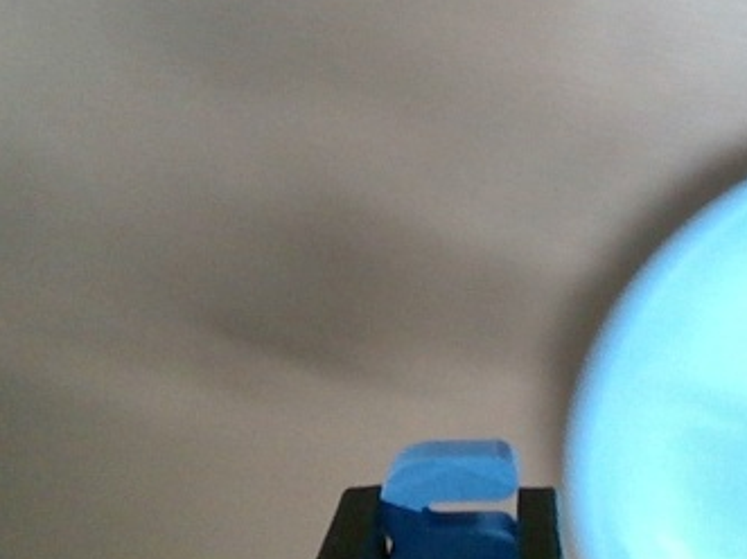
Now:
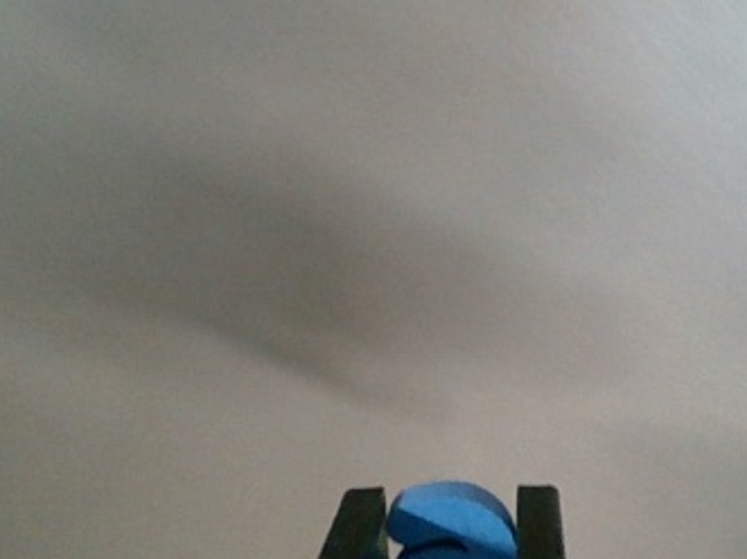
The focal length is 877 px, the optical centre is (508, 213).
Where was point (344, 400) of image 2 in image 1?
[86, 34]
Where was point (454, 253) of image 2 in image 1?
out of view
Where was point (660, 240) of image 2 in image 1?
out of view
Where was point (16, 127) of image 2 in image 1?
out of view
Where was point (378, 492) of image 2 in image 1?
on the gripper
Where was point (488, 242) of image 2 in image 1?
out of view
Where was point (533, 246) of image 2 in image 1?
out of view
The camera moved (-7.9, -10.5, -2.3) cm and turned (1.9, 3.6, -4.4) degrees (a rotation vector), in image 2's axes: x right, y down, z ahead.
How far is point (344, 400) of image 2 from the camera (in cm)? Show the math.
In image 1: (86, 34)
Lens distortion: small
Without the rotation = (86, 34) rotated by (-1.9, -3.6, 4.4) degrees = (34, 24)
Disparity in y = 24 - 400 = -376 px
Pixels from centre = 24 - 213 = -189 px
Depth = (focal length * move down - pixels from centre * move ahead) / disparity = (877 * (-10.5) - (-189) * (-2.3)) / (-376) = (-9208.5 - 434.7) / (-376) = -9643.2 / (-376) = 25.6 cm
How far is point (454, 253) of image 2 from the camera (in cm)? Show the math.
In image 1: out of view, so can't triangulate
Depth by eye ≈ 24.4 cm
